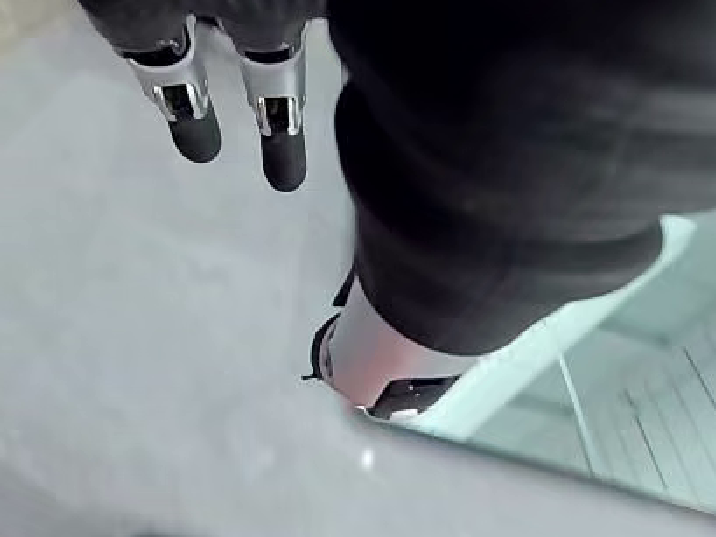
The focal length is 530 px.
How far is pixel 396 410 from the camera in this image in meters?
0.13

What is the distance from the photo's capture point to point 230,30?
0.10m

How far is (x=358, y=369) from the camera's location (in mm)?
123

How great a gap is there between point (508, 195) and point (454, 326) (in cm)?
3.2

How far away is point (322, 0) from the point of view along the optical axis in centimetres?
7.6

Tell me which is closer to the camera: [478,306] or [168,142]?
[478,306]

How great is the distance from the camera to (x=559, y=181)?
6.1 cm

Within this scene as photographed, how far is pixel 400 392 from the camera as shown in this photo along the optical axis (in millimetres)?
120

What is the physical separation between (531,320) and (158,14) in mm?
82

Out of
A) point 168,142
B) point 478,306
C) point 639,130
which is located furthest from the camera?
point 168,142

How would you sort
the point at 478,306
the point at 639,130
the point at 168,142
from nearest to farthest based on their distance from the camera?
the point at 639,130 < the point at 478,306 < the point at 168,142

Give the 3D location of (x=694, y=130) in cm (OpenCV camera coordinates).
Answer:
(3.5, -1.5, 5.6)

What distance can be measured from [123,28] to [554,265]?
86mm

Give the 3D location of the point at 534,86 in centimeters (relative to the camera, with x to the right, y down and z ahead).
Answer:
(1.8, -1.8, 5.2)

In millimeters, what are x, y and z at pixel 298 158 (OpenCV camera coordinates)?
(-18, -33, 158)

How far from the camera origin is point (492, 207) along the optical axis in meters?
0.07

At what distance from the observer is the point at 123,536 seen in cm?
21.8

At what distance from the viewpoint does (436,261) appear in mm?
77

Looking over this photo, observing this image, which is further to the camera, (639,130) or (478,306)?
(478,306)

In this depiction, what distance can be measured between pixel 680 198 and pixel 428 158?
0.03m

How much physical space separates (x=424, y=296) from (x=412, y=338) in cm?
1.6

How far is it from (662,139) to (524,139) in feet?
0.05

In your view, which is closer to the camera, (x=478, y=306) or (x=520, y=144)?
(x=520, y=144)
